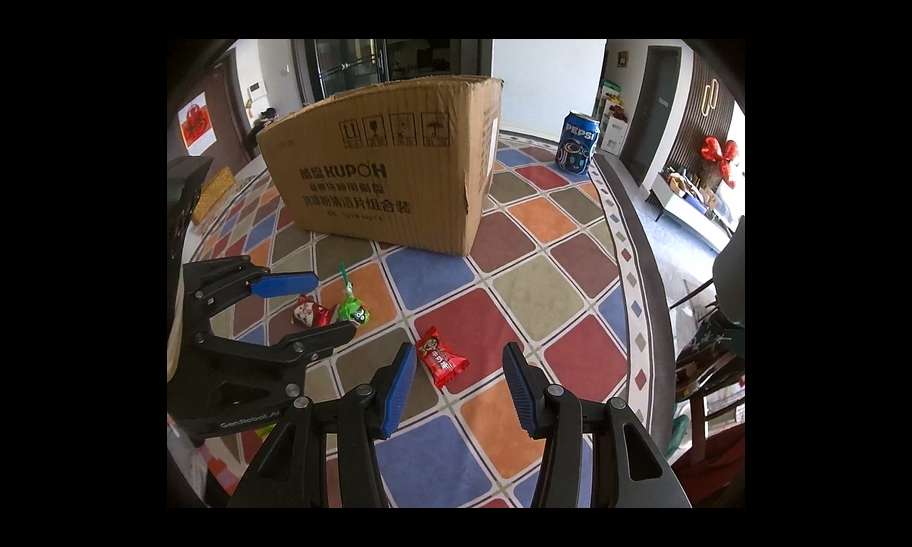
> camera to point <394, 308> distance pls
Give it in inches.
7.1
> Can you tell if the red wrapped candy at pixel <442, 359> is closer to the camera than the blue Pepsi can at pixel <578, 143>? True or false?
True
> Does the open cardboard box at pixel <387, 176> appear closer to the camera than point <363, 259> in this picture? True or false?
True
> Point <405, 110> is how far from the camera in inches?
3.8
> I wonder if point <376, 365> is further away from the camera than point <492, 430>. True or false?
True
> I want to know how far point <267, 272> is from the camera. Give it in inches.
4.7
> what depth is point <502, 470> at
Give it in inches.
4.4
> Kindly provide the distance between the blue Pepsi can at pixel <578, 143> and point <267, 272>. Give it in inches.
16.5
